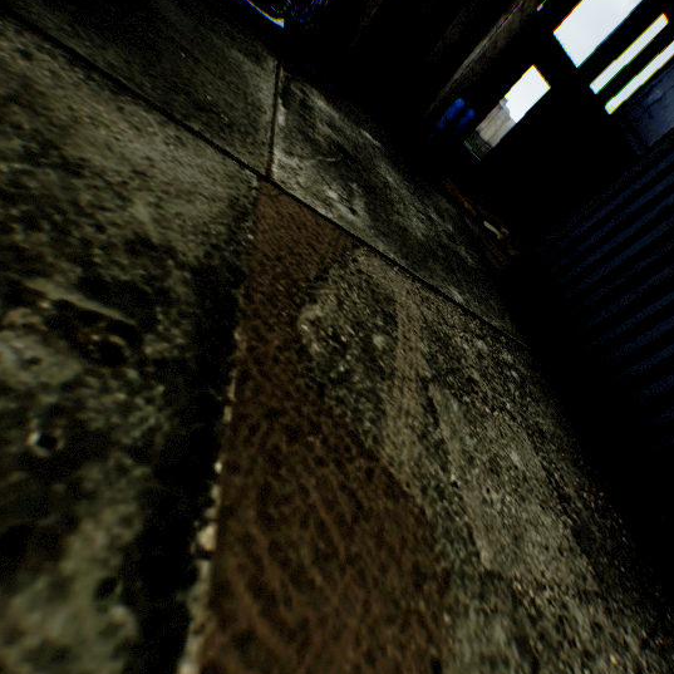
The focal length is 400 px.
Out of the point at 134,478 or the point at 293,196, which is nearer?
the point at 134,478

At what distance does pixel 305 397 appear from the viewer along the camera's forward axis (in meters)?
2.09

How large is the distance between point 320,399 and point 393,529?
2.40 ft

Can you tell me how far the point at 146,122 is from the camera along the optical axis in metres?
2.78

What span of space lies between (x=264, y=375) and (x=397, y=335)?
142 centimetres

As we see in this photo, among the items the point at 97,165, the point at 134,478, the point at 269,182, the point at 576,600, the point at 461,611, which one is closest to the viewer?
the point at 134,478

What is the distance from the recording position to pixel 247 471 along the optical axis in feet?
5.35

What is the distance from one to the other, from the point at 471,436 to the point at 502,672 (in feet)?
4.62

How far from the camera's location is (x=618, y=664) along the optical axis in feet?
7.57

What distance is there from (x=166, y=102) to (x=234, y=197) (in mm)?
990

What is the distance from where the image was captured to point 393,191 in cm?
579

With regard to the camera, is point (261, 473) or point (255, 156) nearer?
point (261, 473)

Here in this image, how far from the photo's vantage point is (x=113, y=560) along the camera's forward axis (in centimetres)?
119

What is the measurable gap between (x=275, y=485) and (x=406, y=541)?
2.41ft

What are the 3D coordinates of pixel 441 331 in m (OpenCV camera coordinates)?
(0.99, -0.05, 3.74)

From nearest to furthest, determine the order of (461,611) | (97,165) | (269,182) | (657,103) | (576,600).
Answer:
1. (461,611)
2. (97,165)
3. (576,600)
4. (269,182)
5. (657,103)

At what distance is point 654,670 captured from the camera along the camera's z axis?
250 cm

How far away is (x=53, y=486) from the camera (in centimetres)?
122

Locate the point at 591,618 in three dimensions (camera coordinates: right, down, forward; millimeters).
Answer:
(1628, 1794, 2432)

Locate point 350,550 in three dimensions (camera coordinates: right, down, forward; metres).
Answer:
(0.06, 0.91, 1.69)

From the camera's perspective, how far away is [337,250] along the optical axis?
11.2ft

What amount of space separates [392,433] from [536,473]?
1.65 metres

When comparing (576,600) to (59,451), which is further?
(576,600)
